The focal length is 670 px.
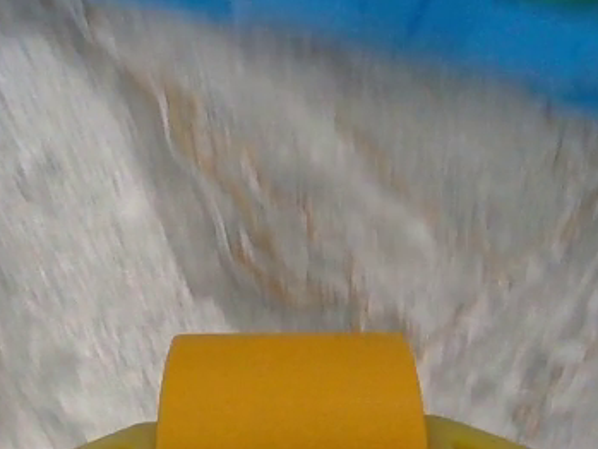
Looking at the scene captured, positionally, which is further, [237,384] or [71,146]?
[71,146]

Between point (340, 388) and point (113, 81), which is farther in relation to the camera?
point (113, 81)

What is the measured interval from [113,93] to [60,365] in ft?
0.286

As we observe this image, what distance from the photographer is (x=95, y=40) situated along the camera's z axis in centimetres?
20.5

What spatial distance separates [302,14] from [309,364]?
0.101 metres

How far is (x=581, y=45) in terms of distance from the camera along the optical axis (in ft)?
0.509

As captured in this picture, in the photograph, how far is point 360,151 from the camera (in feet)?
0.692

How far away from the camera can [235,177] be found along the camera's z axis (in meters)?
0.209

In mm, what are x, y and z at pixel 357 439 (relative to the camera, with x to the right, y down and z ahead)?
(7, 25, 77)

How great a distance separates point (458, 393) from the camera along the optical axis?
21.7cm

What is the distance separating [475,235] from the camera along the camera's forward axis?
21.4 centimetres

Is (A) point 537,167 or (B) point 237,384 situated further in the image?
(A) point 537,167

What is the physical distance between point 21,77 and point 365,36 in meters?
0.110

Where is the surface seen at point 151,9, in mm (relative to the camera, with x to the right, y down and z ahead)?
(-46, -67, 205)

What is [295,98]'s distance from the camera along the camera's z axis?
0.209 m

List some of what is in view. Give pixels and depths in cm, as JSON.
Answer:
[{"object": "yellow-orange lego", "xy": [288, 434], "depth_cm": 7.7}]

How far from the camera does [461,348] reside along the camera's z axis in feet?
0.708

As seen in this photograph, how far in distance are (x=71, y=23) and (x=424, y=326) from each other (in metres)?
0.146
